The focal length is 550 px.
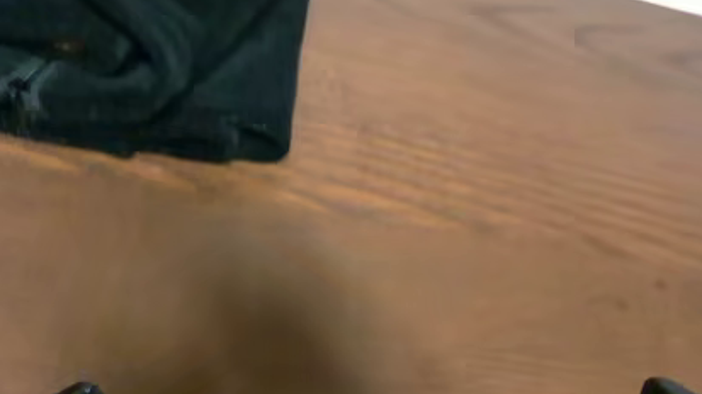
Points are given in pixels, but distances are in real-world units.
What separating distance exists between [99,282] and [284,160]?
0.405 feet

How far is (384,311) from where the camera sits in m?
0.284

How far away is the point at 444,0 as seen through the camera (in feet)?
1.603

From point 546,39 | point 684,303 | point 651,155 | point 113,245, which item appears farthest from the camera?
point 546,39

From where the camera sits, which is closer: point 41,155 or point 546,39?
point 41,155

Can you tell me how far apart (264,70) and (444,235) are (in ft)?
0.499

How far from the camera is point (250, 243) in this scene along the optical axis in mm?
291

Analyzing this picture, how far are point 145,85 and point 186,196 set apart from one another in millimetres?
62

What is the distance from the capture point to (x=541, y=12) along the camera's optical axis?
52.0cm

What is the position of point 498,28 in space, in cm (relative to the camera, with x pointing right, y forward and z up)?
(12.9, 48.4, 14.8)

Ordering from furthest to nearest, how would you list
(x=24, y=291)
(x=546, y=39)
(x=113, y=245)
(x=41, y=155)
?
(x=546, y=39), (x=41, y=155), (x=113, y=245), (x=24, y=291)

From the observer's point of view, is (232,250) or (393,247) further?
(393,247)

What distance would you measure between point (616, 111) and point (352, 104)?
0.741ft

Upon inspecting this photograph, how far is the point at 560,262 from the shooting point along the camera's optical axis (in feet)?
1.089

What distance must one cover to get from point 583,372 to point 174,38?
0.284m

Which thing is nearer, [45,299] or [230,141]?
[45,299]

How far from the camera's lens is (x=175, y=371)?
24.2cm

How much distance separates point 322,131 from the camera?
0.354 meters

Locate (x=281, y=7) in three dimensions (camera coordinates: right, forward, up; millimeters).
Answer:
(-50, 403, 137)

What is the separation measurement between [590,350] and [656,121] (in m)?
0.246

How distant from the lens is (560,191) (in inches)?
14.66

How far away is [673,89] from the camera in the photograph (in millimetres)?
491

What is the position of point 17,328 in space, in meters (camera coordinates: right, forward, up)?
(-0.144, 0.238, -0.057)
